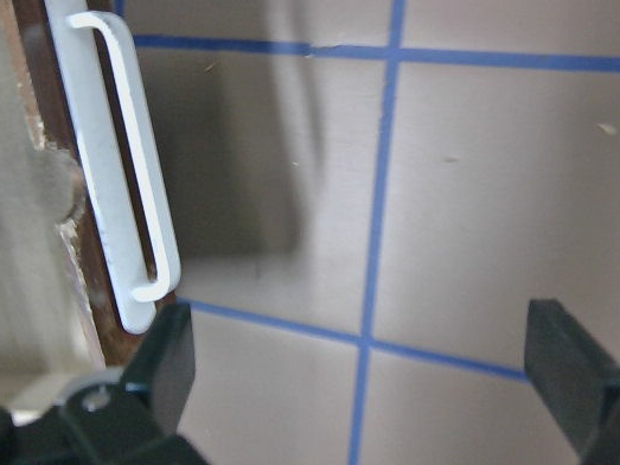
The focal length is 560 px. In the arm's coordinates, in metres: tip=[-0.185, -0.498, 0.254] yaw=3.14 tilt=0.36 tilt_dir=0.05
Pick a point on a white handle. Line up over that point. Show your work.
White handle: pixel (72, 23)
Where the gripper would land: (469, 155)
Offset right in the image ≈ -0.188 m
Offset up in the image ≈ 0.091 m
Image right, in the arm's axes = (cos(yaw), sin(yaw)) = (cos(3.14), sin(3.14)) = (-1.000, 0.002)
Image up, in the arm's axes = (-sin(yaw), cos(yaw)) = (-0.002, -1.000)
Move = offset right * image right + offset up * image up = -0.188 * (-1.000, 0.002) + 0.091 * (-0.002, -1.000) = (0.188, -0.091) m
Target = tip + move = (-0.185, -0.498) + (0.188, -0.091) = (0.003, -0.589) m
Distance to move = sqrt(0.188^2 + (-0.091)^2) = 0.209 m
Lined up before moving (within 0.02 m)? 0.209 >= 0.02, so no
